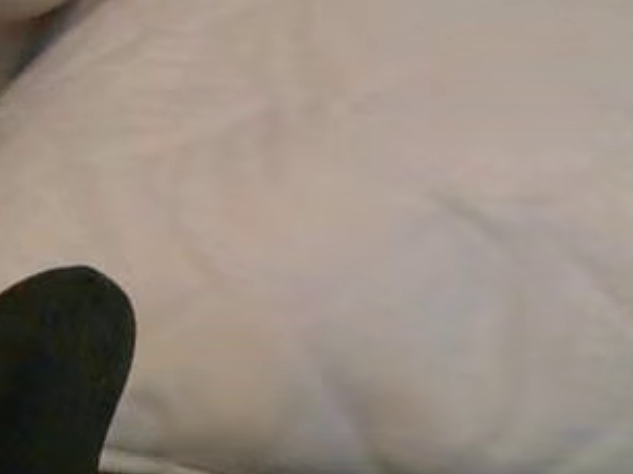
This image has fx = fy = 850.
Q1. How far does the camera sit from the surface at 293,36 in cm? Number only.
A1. 50.5

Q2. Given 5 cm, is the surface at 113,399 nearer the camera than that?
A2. no

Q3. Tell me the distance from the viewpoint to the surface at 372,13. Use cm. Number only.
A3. 52.0

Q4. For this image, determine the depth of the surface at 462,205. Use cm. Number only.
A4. 38.4

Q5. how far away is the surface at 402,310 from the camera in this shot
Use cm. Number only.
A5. 35.2

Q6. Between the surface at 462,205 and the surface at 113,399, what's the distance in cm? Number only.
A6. 30.3

